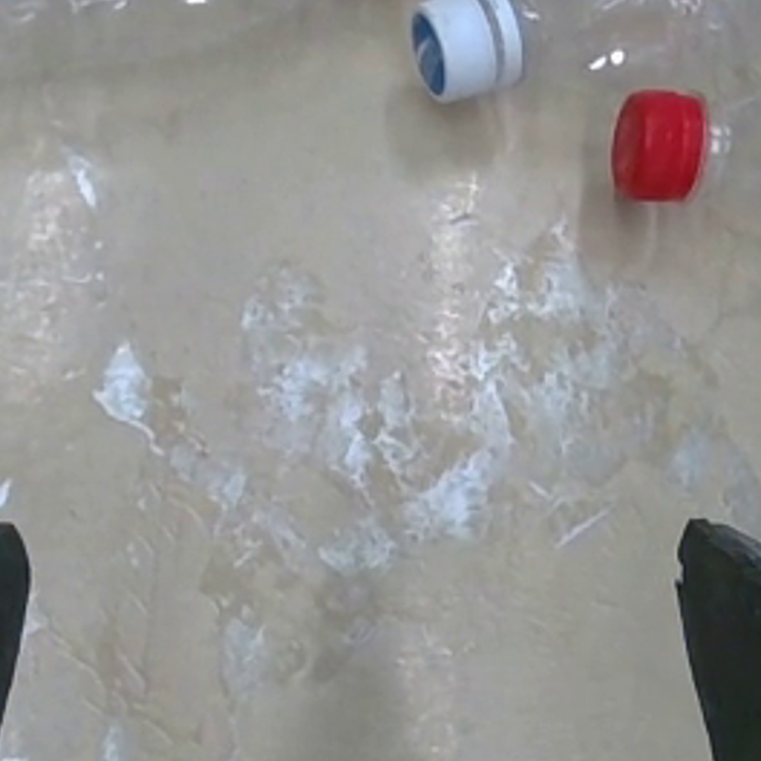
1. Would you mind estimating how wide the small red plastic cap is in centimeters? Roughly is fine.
The real width of the small red plastic cap is roughly 3 cm.
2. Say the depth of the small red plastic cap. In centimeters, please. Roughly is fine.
The small red plastic cap lies at roughly 32 cm from the camera.
